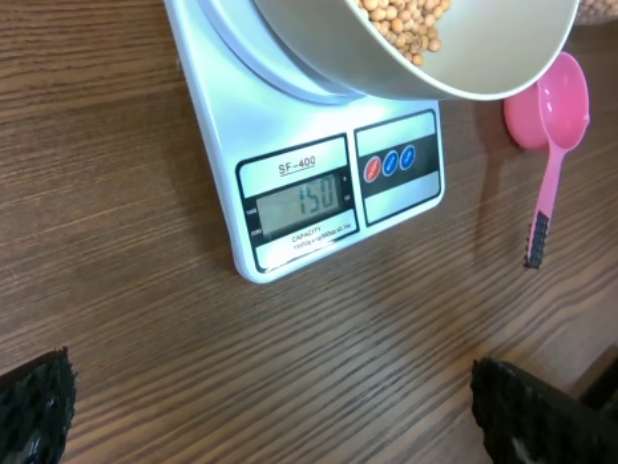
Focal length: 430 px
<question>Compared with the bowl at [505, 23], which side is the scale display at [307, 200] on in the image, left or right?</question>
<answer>left</answer>
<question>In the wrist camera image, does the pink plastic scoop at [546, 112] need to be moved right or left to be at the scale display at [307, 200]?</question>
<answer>left</answer>
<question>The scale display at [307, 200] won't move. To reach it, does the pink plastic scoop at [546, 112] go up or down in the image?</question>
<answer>down</answer>
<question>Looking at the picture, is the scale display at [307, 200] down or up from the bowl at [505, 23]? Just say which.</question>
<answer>down</answer>
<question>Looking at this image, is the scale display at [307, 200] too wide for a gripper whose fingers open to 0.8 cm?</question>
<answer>Yep.</answer>
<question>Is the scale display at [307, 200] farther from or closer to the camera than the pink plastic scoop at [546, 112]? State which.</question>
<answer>closer</answer>
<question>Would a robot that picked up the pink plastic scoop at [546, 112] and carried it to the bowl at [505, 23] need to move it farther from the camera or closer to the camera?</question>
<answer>closer</answer>
